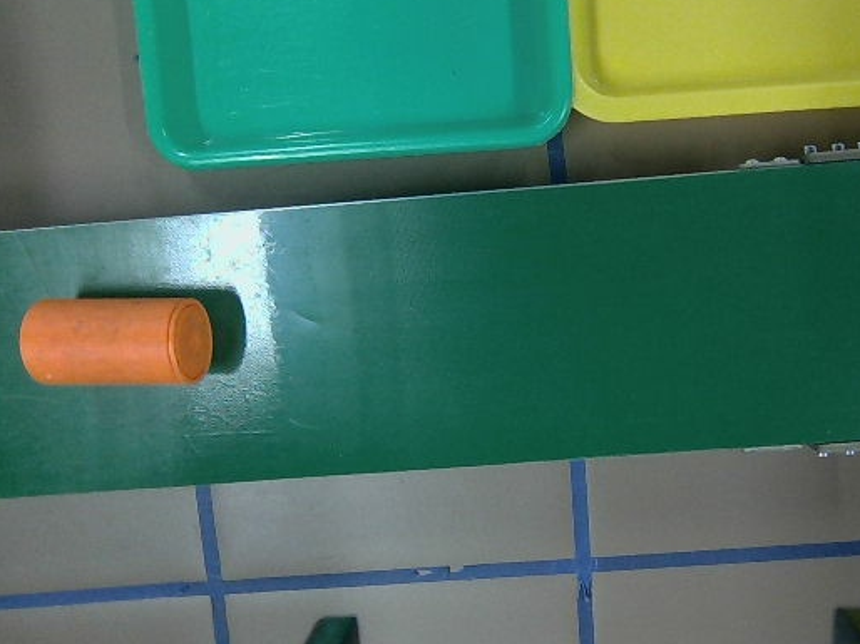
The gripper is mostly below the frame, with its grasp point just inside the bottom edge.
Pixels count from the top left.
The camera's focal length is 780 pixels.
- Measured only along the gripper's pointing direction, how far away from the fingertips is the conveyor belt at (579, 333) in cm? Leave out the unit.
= 26.8
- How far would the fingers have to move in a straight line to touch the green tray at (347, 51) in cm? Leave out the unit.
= 40.9
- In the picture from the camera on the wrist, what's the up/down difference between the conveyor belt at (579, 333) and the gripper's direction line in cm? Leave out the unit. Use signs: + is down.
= -3.7
